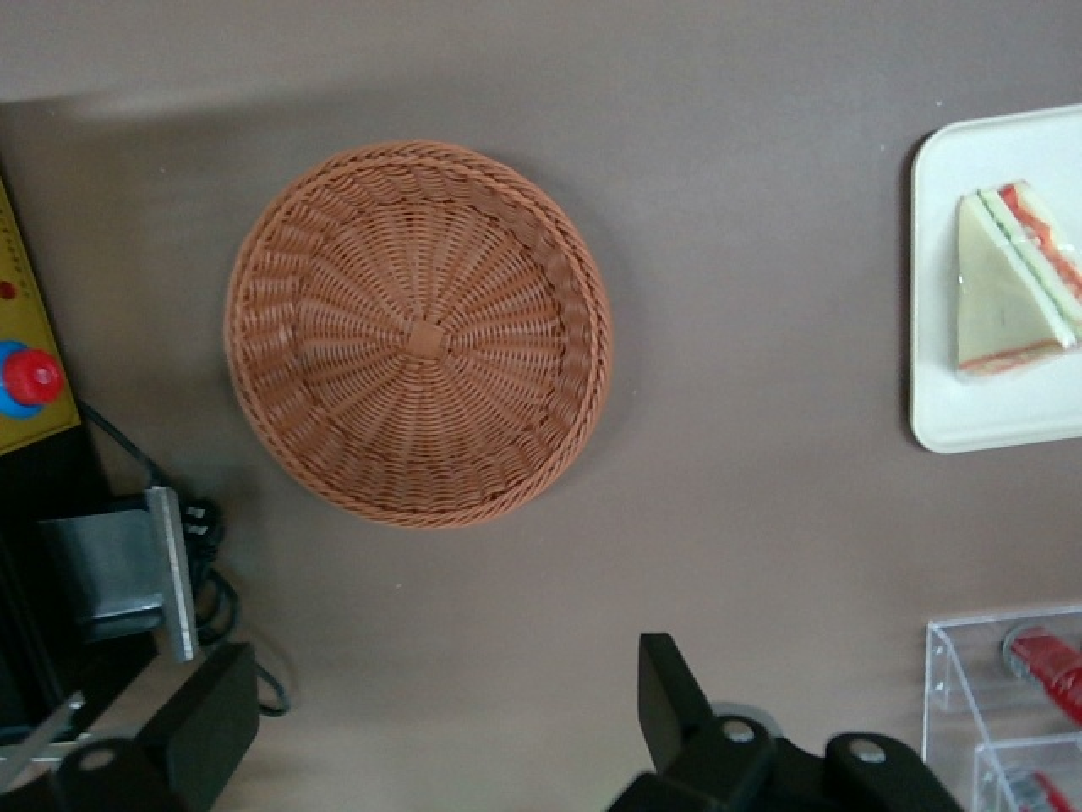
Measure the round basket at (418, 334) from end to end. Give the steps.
Real span ≈ 29.2 cm
Edges: (225, 334), (611, 334)
Span in the image = 611 - 225 = 386 px
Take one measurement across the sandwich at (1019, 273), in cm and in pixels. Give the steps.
Real span ≈ 14.8 cm
Edges: (1019, 181), (1019, 366)
Span in the image = 366 - 181 = 185 px
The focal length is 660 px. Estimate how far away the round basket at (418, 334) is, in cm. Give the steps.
Depth = focal length · real span / span in the image = 660 · 29.2 / 386 = 49.9 cm
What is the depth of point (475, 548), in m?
0.595
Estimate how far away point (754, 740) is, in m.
0.101
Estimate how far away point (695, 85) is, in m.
0.496
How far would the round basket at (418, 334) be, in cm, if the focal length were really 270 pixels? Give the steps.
Depth = focal length · real span / span in the image = 270 · 29.2 / 386 = 20.4 cm
